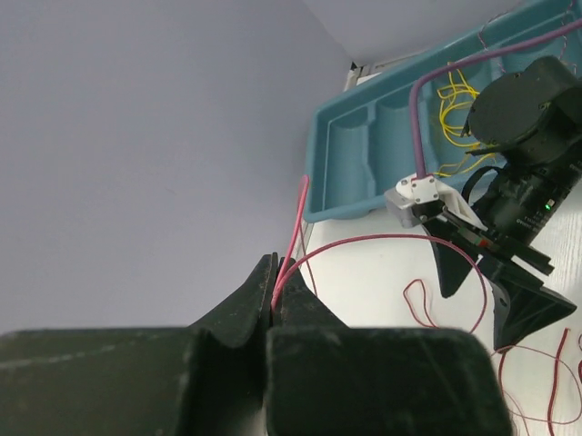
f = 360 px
The photo places point [87, 294] at a depth of 53.9 centimeters.
The photo places point [406, 295] at a depth of 61.6 centimeters.
The photo places point [335, 404] at a depth of 3.0 centimeters.
The photo places point [148, 68] at a depth of 58.3 centimeters.
The photo places point [55, 103] at a depth of 49.2 centimeters.
The photo places point [183, 25] at a depth of 62.1 centimeters.
From the lens, point [92, 116] is about 52.8 centimeters away.
The actual distance between point [183, 25] and point [406, 295] is close to 61.3 centimeters.
